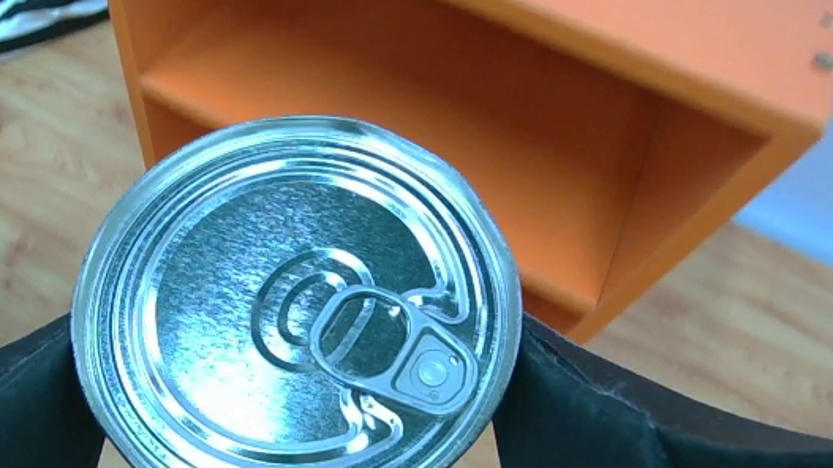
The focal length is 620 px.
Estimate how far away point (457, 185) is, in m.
0.123
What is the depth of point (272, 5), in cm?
45.8
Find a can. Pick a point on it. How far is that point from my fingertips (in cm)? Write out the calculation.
Where the fingertips would meet: at (302, 312), depth ≈ 14.9 cm
Can: at (296, 318), depth ≈ 11.1 cm
Ahead = object depth − fingertip depth = 11.1 − 14.9 = -3.8 cm
Right of the fingertips ≈ 0.1 cm
Down from the fingertips ≈ -0.4 cm
Distance = √(ahead² + right² + down²) = √((-3.8)² + 0.1² + (-0.4)²) = 3.8 cm
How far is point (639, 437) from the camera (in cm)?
7.3
